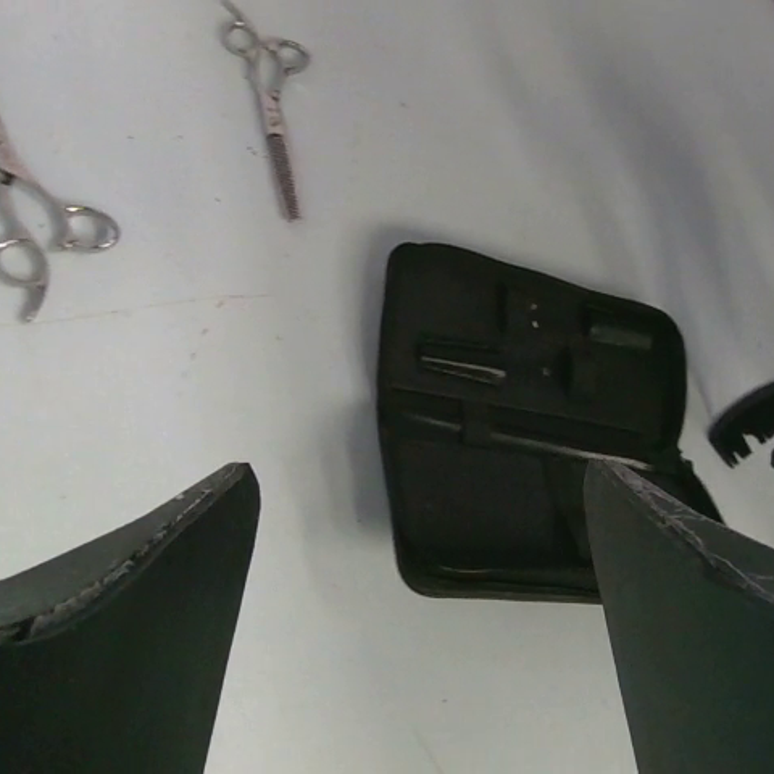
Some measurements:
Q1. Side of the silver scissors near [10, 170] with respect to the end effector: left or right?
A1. left

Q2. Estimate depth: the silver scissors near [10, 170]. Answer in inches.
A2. ~13.5 in

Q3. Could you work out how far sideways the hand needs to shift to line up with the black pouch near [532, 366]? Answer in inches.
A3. right 2.7 in

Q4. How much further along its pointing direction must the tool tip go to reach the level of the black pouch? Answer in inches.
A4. ~8.1 in

